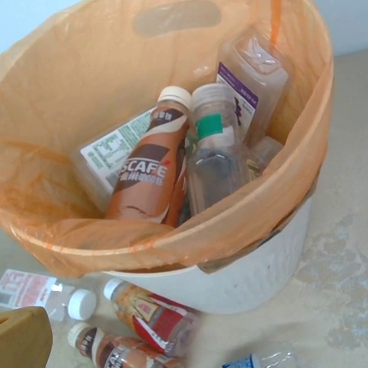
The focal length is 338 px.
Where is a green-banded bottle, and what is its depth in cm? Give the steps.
Location: (213, 153)
Endpoints: (193, 151), (243, 143)
Span in pixels = sqrt((243 - 193)**2 + (151 - 143)**2) = 51 px
True span ~ 4.4 cm
Depth = focal length * true span / span in pixels = 338 * 4.4 / 51 = 29.2 cm
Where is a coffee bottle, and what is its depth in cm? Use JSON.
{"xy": [149, 166], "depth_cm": 26.6}
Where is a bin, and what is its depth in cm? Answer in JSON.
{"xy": [260, 265], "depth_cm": 27.3}
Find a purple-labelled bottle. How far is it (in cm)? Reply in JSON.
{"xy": [247, 76], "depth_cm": 29.2}
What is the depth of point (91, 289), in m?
0.50
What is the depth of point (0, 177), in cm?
23.5
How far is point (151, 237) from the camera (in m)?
0.18
